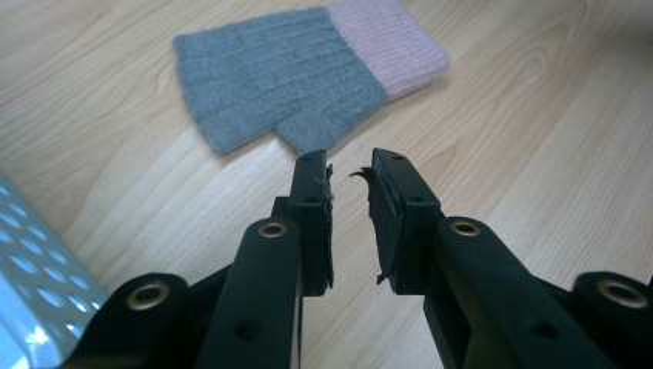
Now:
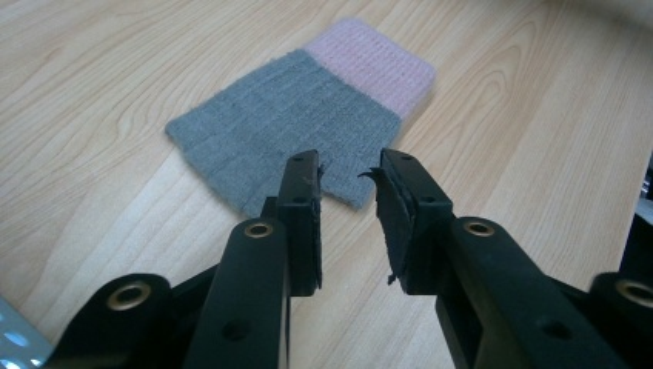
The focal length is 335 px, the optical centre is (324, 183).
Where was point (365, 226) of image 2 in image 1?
hidden
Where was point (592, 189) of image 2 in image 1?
[637, 174]
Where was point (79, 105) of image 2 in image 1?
[123, 60]
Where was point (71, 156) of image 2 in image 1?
[113, 105]
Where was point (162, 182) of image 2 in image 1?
[194, 134]
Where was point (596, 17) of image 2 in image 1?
out of view
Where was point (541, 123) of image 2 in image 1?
[584, 103]
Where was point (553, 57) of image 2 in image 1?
[605, 36]
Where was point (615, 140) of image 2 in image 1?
out of view
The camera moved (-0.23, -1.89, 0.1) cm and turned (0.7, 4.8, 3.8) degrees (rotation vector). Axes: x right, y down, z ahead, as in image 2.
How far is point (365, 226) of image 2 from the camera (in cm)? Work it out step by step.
Match in image 1: hidden, so can't triangulate
Depth by eye ≈ 18.2 cm
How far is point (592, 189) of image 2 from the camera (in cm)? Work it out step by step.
Match in image 1: (637, 174)
Lens distortion: small
With the camera's turn undone = (637, 174) rotated by (-0.7, -4.8, -3.8) degrees = (587, 160)
Parallax in y = 160 - 189 = -29 px
Pixels from centre = 160 - 183 = -23 px
Depth = (focal length * move down - pixels from centre * move ahead) / parallax = (335 * (-1.89) - (-23) * 0.1) / (-29) = (-633.15 - (-2.3)) / (-29) = -630.85 / (-29) = 21.8 cm
